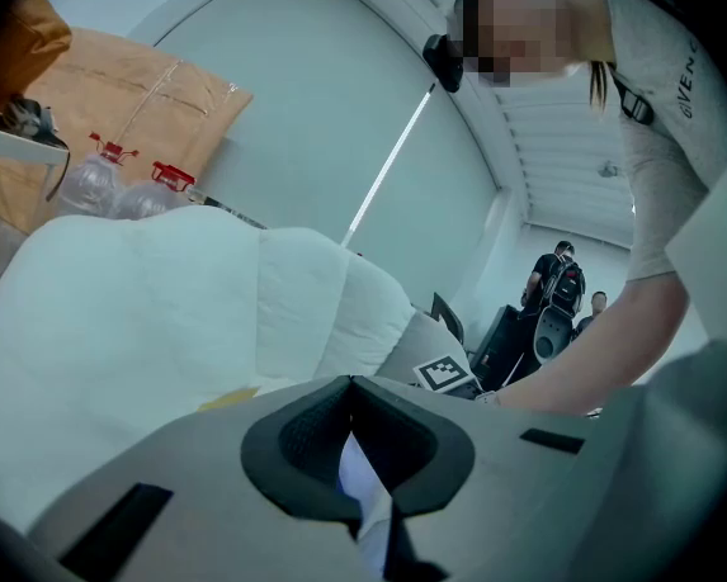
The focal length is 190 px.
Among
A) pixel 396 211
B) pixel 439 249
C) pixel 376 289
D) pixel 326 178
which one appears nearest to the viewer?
pixel 376 289

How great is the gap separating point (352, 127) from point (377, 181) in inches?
17.99

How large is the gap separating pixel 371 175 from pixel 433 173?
77.0cm

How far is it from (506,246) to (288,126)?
3383 millimetres

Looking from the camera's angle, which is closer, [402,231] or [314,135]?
[314,135]

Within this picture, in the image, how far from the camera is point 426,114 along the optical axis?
1402 mm

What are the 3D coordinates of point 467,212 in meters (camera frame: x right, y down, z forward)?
(1.335, -0.986, 2.189)

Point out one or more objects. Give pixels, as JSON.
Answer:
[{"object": "blue cloth", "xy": [362, 479]}]

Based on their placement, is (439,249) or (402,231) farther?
(439,249)

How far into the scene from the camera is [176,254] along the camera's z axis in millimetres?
220

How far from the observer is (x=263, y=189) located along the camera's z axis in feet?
3.222

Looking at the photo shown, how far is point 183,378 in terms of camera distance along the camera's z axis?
0.196 meters

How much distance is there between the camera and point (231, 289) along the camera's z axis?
0.300 m

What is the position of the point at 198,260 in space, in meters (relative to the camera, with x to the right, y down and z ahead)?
(-0.272, -0.049, 0.251)

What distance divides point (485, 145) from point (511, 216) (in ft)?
4.085

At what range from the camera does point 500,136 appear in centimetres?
174.1

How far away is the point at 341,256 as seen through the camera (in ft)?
1.737

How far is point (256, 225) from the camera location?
1.039 m
